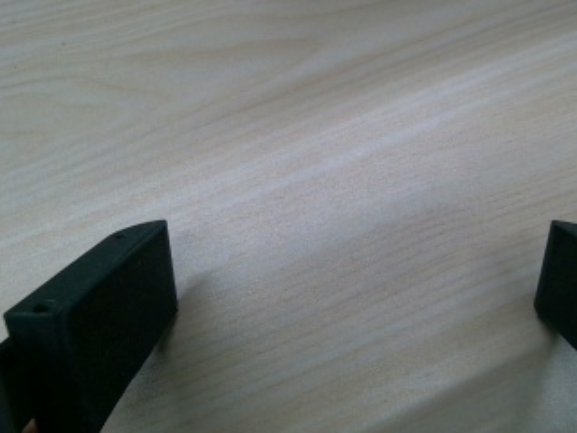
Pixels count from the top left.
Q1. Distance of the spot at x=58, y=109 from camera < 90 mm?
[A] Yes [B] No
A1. B

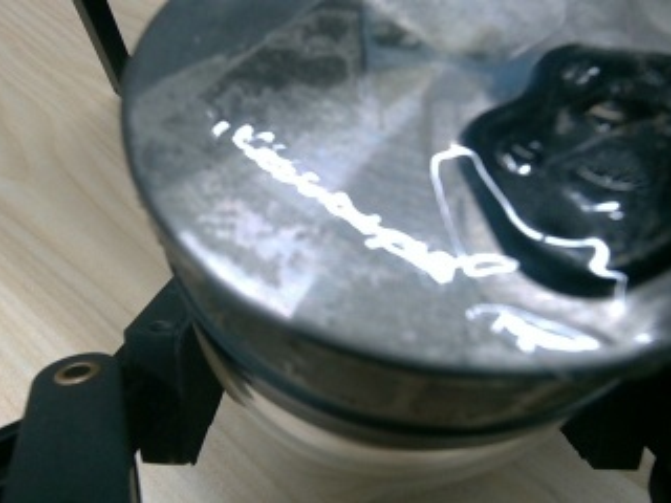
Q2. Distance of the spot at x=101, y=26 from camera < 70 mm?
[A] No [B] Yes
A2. A

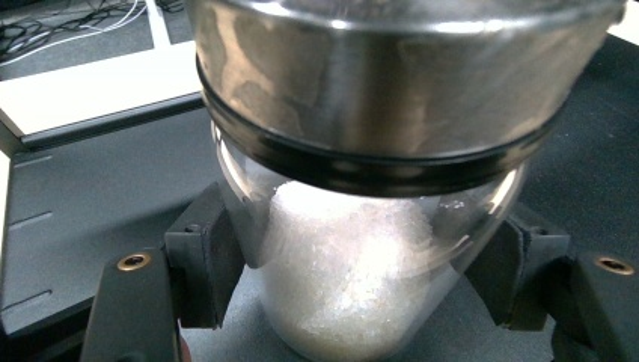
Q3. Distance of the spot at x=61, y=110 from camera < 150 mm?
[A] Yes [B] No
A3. B

